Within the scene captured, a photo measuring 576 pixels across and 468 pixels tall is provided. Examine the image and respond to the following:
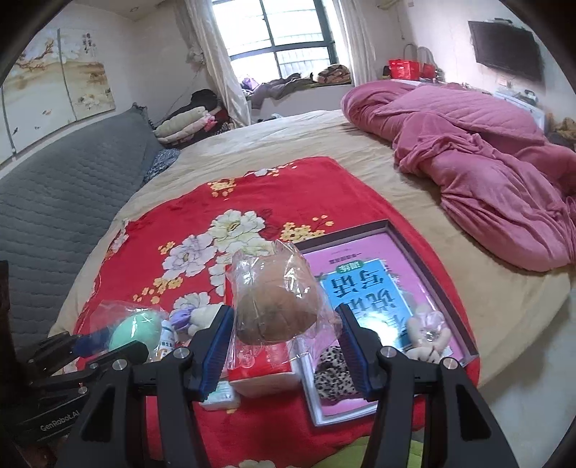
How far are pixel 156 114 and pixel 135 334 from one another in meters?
2.71

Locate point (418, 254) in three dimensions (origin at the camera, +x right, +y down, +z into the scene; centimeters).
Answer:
(21.9, 0.5, 32.0)

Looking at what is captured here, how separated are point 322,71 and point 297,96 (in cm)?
52.4

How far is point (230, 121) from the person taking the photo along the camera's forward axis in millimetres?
2124

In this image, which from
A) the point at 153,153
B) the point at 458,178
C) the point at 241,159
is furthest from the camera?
the point at 153,153

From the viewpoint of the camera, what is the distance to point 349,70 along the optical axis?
2.14 meters

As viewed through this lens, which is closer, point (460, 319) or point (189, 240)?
point (460, 319)

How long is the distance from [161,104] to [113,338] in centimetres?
277.4

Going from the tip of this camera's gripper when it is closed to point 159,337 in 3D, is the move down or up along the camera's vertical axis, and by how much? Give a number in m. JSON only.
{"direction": "down", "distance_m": 0.034}

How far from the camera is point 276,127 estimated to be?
1334 mm

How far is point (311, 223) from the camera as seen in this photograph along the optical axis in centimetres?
49.4

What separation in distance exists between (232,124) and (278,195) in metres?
2.02

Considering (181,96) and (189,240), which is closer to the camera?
(189,240)

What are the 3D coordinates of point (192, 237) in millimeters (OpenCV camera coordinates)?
(-254, -39, 560)

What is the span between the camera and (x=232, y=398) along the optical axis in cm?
22.6

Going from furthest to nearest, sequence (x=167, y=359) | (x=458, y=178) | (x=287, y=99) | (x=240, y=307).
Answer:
1. (x=287, y=99)
2. (x=458, y=178)
3. (x=240, y=307)
4. (x=167, y=359)

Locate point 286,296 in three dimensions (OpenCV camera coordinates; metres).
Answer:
(0.000, 0.020, 0.096)

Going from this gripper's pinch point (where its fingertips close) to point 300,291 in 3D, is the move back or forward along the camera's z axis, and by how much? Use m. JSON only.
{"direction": "back", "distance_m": 0.030}

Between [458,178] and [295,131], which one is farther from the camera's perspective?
[295,131]

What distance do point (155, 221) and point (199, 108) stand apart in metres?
1.53

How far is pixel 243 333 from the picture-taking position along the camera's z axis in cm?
10.3

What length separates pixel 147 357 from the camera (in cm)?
13.2

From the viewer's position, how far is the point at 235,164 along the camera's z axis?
3.018 ft

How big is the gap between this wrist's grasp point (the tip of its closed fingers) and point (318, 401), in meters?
0.18

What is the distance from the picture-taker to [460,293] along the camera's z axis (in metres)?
0.28

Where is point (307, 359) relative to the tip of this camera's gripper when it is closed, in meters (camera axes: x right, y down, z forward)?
(0.028, 0.111, 0.149)

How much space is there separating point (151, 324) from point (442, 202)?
59.9 centimetres
